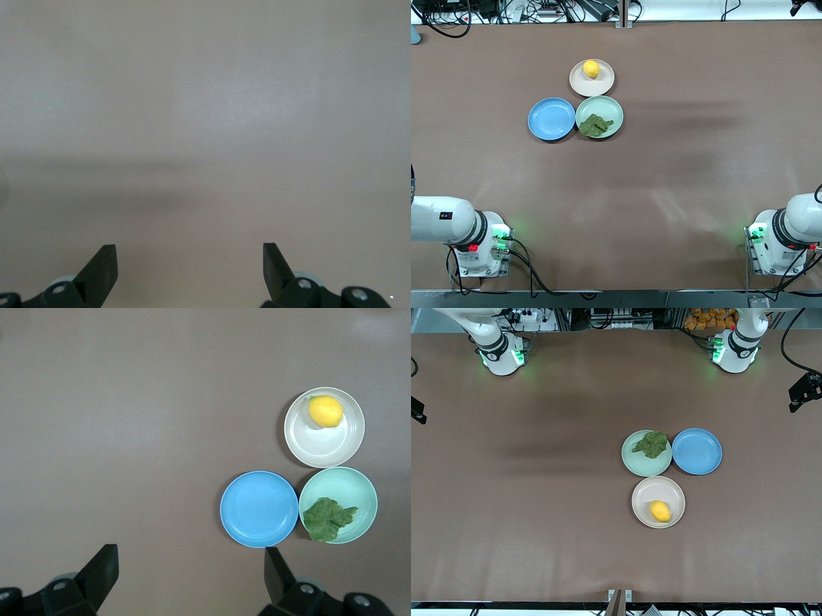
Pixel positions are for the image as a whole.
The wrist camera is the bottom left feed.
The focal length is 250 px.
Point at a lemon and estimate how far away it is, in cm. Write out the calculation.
Location: (325, 411)
Endpoints: (325, 395), (325, 427)
Size in the image = 427 − 395 = 32 px
True size ≈ 7.4 cm
Distance = focal length × true size / size in the image = 250 × 7.4 / 32 = 57.8 cm
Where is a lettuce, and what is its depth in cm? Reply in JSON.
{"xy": [325, 518], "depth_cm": 63.3}
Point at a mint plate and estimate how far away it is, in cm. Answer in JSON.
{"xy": [353, 487], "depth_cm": 63.3}
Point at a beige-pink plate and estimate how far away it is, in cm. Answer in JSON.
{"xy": [324, 444], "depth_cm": 62.6}
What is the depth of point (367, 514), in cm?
62.8
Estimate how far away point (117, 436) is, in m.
0.641
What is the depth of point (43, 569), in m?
0.672
